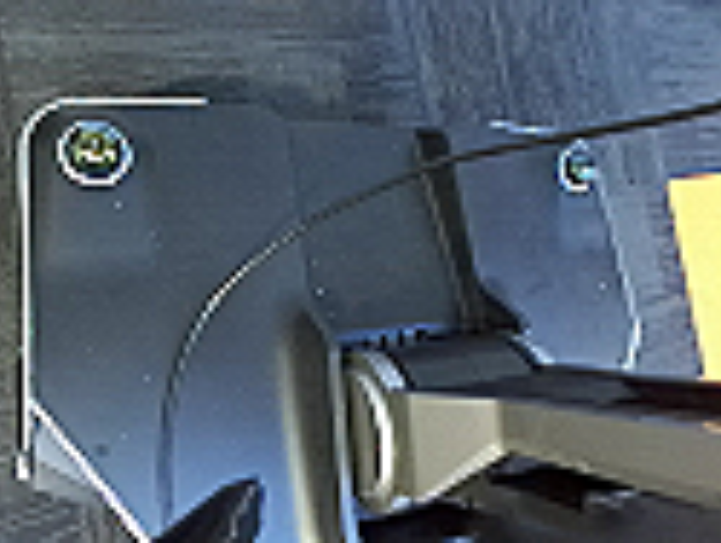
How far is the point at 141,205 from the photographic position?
0.415 metres

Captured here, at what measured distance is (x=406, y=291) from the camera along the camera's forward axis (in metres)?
0.542

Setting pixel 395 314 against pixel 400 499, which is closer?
pixel 400 499

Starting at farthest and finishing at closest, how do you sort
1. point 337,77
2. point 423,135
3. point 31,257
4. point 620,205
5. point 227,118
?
point 620,205, point 337,77, point 423,135, point 227,118, point 31,257

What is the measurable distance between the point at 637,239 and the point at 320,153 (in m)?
0.854

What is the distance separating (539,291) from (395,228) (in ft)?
0.579

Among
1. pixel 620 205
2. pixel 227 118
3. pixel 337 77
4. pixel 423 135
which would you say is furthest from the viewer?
pixel 620 205

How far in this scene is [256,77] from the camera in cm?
77.2

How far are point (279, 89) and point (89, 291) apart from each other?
50.9 centimetres

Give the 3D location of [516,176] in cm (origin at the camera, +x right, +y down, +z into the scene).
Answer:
(17.9, -11.0, 61.6)

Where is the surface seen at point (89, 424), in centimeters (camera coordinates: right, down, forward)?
(-19.8, 11.1, 35.9)

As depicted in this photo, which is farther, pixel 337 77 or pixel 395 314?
pixel 337 77

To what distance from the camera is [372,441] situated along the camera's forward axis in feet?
1.271

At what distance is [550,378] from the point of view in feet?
1.249

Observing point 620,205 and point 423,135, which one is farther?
point 620,205

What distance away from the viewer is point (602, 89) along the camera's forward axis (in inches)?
44.93

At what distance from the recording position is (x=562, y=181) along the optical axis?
64.3cm

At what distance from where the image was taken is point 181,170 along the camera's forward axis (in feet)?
1.441

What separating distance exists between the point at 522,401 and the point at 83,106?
401 millimetres

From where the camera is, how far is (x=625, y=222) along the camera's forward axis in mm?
1124

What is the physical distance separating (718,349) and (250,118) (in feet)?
3.869

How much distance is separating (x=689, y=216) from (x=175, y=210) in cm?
116.4

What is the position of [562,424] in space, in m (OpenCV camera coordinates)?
(0.104, 0.079, 0.273)
